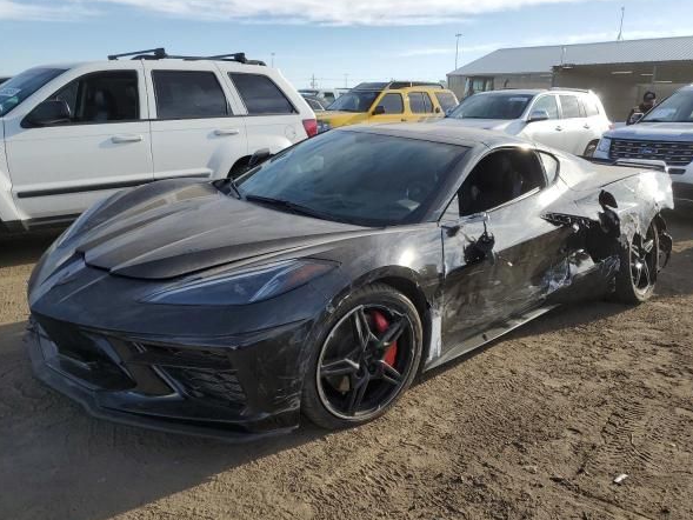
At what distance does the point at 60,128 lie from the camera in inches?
222

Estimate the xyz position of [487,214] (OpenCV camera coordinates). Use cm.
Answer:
(82, -26, 361)

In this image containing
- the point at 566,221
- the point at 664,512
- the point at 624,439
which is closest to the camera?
the point at 664,512

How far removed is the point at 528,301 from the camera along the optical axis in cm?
389

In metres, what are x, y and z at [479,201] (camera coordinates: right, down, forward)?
(0.80, -0.35, 3.73)

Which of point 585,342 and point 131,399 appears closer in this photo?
point 131,399

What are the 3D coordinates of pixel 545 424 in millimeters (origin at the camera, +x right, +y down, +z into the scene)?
(1013, 836, 3150)

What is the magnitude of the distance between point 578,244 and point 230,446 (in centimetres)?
265

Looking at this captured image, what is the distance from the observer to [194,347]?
2.49 metres

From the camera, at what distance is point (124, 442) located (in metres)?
2.84

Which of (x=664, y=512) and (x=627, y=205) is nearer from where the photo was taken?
(x=664, y=512)

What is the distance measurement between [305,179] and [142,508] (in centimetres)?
213

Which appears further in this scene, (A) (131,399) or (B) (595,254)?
(B) (595,254)

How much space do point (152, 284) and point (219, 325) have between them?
1.36 feet

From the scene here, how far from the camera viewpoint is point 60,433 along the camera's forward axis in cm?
289

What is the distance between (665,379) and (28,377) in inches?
144

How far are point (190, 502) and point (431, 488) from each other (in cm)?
99

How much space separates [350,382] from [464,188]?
1.35 meters

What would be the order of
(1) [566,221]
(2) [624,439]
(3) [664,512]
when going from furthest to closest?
1. (1) [566,221]
2. (2) [624,439]
3. (3) [664,512]

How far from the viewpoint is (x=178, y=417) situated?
101 inches

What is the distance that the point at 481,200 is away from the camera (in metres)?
3.75

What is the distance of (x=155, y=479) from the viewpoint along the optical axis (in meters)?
2.61

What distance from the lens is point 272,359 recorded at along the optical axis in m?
2.57
